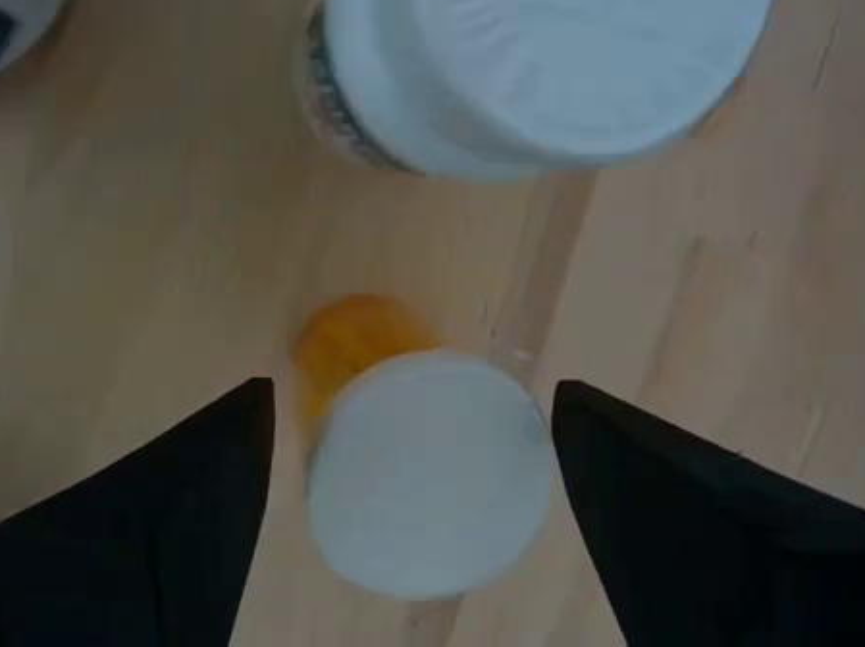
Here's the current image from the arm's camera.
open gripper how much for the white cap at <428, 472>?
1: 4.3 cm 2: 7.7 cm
1
